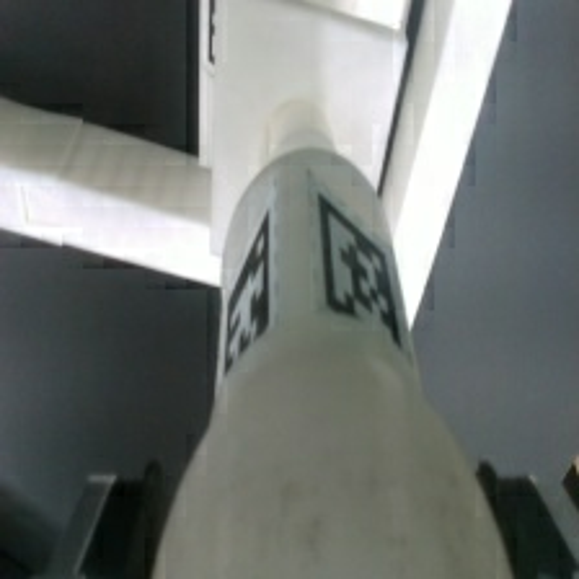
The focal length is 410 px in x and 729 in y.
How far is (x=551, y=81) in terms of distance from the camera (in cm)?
18.8

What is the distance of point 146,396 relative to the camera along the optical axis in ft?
0.899

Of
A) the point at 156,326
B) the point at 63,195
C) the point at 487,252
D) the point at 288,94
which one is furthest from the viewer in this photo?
the point at 156,326

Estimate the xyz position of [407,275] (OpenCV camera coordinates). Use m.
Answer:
(0.054, -0.003, 0.194)

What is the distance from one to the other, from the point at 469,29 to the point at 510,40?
0.152 ft

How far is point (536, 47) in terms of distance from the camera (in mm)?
182

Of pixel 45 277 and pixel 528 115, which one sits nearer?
pixel 528 115

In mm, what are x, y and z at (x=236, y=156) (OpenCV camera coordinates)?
(-21, -27, 151)

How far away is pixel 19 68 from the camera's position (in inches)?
7.53

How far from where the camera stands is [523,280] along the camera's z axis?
0.755ft

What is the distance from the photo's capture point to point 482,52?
0.152 meters

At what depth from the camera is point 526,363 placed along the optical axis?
25.4cm

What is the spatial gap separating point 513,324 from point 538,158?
6.3 cm

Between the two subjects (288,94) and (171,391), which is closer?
(288,94)

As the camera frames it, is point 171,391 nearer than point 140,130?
No

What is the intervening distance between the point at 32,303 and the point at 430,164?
0.750 ft

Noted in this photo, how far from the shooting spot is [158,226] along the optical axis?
18.5cm

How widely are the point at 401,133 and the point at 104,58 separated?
0.450 ft

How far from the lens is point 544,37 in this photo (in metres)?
0.180

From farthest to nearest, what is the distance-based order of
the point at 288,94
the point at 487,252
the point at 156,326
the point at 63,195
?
the point at 156,326, the point at 487,252, the point at 63,195, the point at 288,94

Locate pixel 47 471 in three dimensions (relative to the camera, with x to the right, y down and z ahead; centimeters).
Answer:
(-18.4, 7.9, 30.6)

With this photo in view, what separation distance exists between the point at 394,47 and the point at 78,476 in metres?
0.289

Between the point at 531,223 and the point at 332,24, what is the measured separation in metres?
0.143
